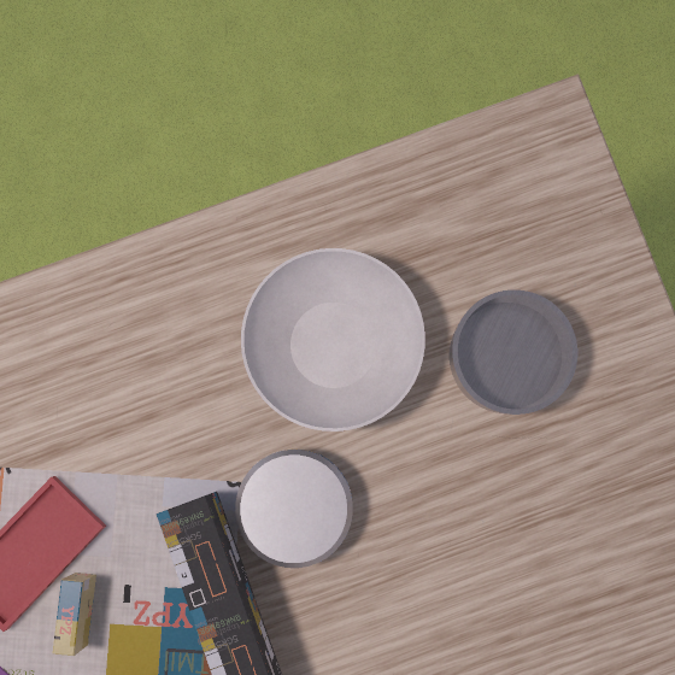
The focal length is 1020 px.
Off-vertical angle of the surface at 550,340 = 89 deg
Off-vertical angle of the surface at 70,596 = 90 deg
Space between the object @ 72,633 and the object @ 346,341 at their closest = 181 mm
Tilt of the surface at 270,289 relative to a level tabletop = 64 deg
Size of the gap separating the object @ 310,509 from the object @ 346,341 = 21 mm
